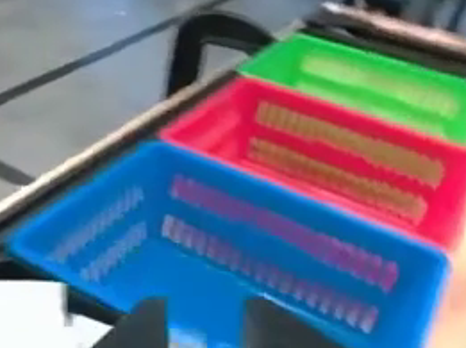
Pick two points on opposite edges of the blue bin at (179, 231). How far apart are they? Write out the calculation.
Physical size ~ 15.3 cm
Opposite edges: (57, 200), (421, 343)
Size in pixels = sqrt((421 - 57)**2 + (343 - 200)**2) = 391 px
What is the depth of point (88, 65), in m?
2.659
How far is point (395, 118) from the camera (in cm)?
44.6
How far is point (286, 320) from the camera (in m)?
0.093
